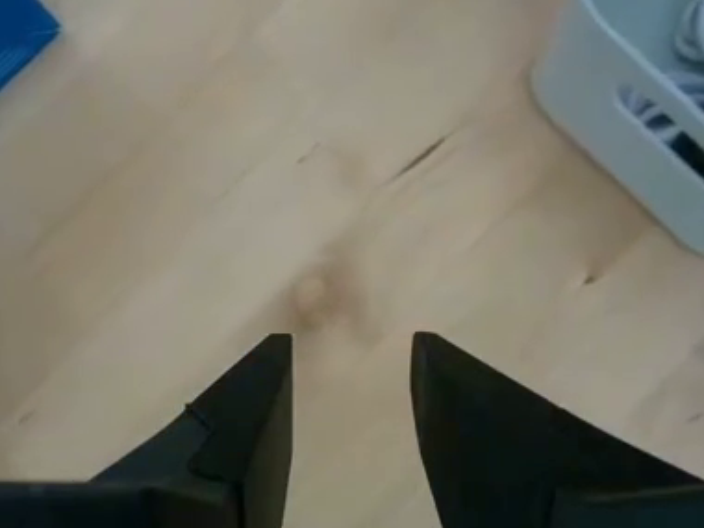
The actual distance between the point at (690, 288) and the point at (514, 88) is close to 12 centimetres.
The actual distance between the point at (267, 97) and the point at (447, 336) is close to 14 centimetres.
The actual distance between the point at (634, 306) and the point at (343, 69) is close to 17 centimetres.
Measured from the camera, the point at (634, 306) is 27 centimetres away.
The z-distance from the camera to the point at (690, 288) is 27 centimetres.
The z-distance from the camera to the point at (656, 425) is 27 centimetres.
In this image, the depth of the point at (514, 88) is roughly 28 centimetres.
